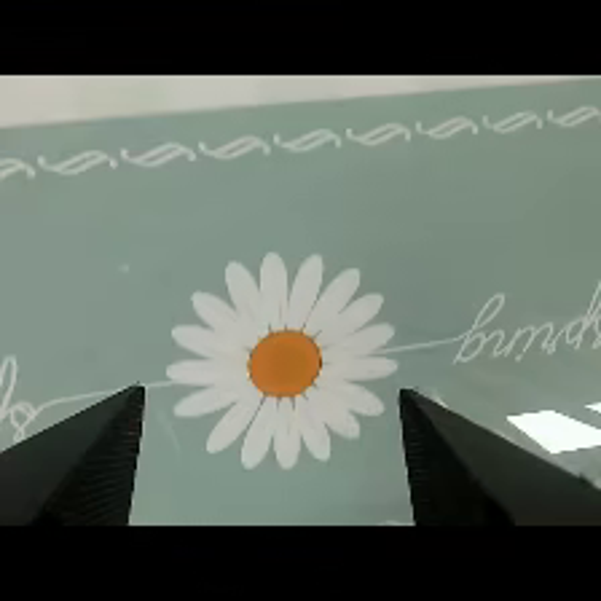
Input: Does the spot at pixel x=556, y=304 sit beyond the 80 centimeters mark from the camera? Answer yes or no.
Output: No
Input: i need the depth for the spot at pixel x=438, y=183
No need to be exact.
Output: It's 32 centimeters away.
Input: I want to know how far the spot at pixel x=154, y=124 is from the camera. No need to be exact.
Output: Approximately 29 centimeters.
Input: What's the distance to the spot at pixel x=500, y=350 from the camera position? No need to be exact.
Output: 36 centimeters from the camera.
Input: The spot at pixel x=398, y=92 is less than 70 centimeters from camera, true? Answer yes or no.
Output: Yes
